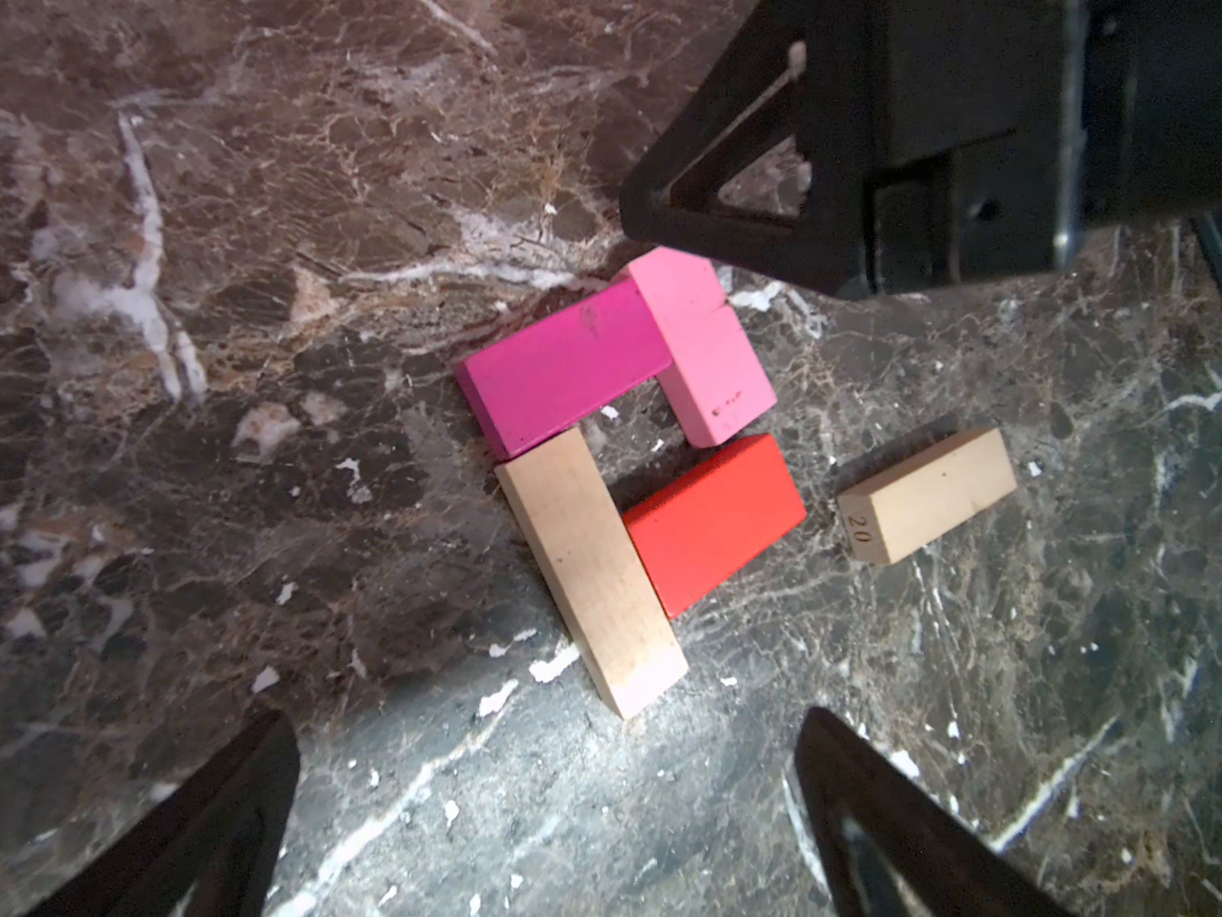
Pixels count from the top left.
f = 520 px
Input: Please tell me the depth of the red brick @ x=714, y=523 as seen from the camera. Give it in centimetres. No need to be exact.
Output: 16 cm
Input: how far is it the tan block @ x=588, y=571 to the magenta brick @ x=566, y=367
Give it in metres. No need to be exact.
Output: 0.05 m
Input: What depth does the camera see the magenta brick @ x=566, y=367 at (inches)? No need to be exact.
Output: 6 in
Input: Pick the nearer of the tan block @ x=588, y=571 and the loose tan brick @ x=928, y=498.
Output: the tan block
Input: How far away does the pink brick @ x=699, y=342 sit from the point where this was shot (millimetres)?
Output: 164 mm
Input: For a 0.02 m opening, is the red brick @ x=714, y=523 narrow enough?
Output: no
